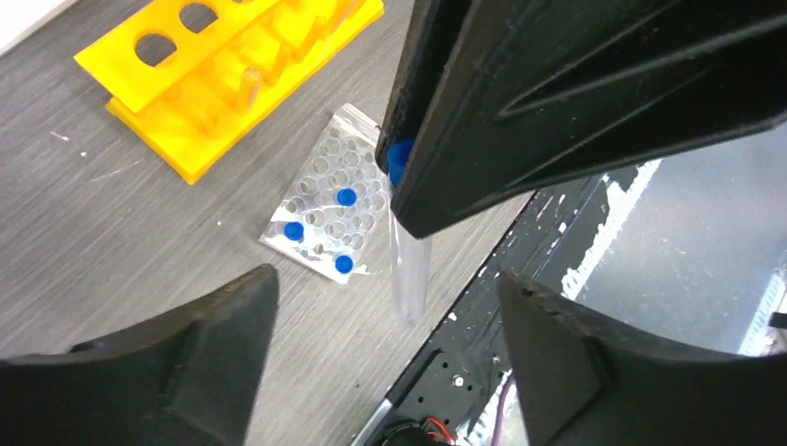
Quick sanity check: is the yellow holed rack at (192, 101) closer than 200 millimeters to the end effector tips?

no

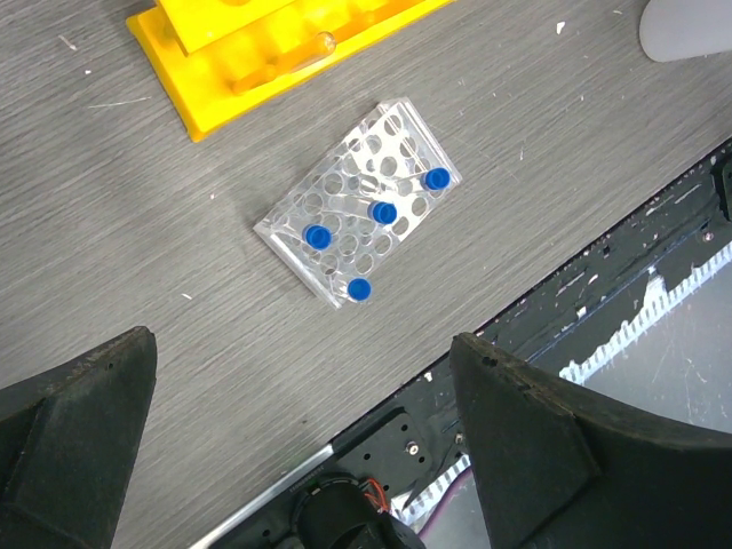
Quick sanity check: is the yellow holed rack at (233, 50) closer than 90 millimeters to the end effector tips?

no

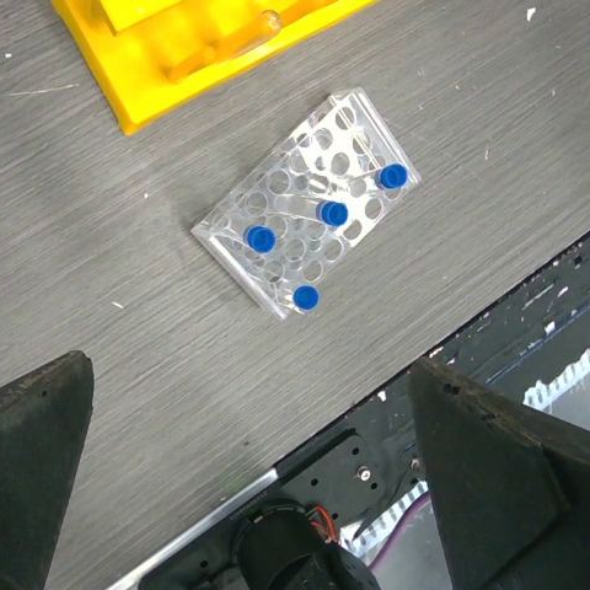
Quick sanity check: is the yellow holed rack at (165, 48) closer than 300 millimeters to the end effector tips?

yes

